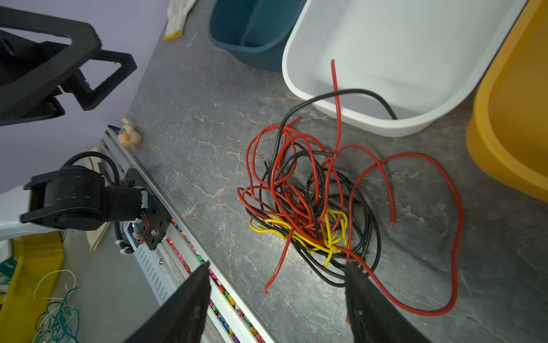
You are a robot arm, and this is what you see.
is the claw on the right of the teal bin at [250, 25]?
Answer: yes
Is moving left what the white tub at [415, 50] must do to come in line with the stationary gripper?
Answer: yes
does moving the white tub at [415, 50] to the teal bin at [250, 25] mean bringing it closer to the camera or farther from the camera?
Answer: farther
